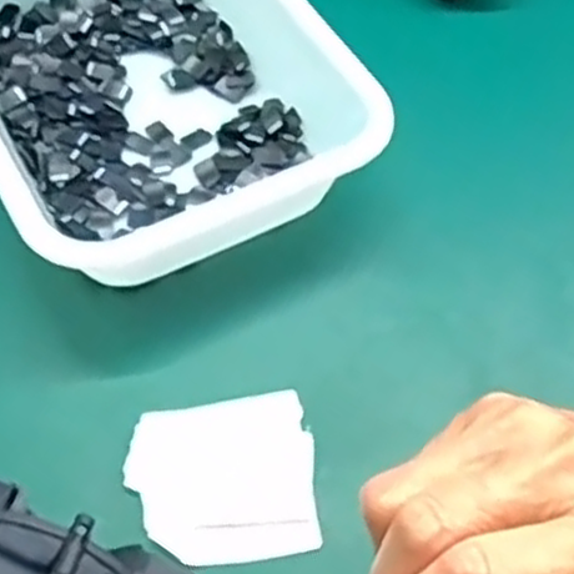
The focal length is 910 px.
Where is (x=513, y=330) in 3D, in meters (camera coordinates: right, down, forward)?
(0.109, 0.020, 0.443)

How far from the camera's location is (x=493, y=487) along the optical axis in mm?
262

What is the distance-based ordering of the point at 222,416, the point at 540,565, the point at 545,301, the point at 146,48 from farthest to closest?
1. the point at 146,48
2. the point at 545,301
3. the point at 222,416
4. the point at 540,565

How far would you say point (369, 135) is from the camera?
1.385 feet

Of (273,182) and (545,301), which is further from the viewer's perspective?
(545,301)

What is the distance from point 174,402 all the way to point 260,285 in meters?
0.073

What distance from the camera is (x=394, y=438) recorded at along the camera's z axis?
406 mm

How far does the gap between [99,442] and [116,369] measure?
3.7 cm

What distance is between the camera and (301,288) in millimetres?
449

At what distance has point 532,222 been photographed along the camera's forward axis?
0.486 metres

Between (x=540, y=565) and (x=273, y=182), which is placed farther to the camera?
(x=273, y=182)

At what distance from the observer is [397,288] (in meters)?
0.454

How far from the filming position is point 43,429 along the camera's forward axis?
40.4 cm

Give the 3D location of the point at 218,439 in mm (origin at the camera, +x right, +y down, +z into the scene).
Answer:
(-30, 67, 402)

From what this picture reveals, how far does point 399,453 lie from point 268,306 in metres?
0.095

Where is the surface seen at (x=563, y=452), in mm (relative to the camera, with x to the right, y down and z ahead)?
(78, 47, 263)

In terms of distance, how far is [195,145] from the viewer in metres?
0.498

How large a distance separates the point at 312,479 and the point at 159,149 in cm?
20.4

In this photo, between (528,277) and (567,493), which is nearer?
(567,493)

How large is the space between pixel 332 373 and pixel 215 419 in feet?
0.193

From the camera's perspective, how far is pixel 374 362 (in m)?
0.426

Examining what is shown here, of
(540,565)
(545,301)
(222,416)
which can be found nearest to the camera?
(540,565)

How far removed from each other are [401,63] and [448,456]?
0.337 m
